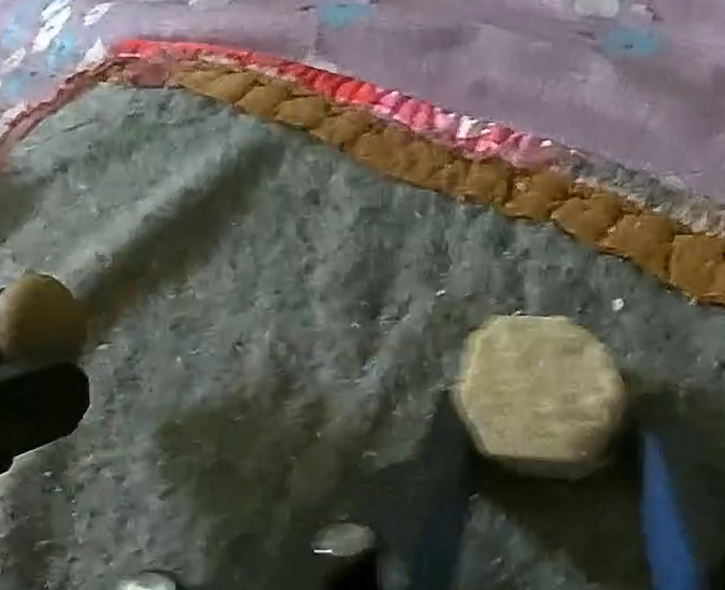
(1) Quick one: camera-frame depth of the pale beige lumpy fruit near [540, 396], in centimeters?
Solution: about 10.3 cm
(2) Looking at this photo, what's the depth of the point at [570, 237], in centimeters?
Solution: about 14.2 cm
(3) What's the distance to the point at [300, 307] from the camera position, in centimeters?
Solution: about 15.7 cm
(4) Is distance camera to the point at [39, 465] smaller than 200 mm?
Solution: yep
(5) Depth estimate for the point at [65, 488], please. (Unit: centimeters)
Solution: about 15.0 cm
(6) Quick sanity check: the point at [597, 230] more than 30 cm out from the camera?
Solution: nope
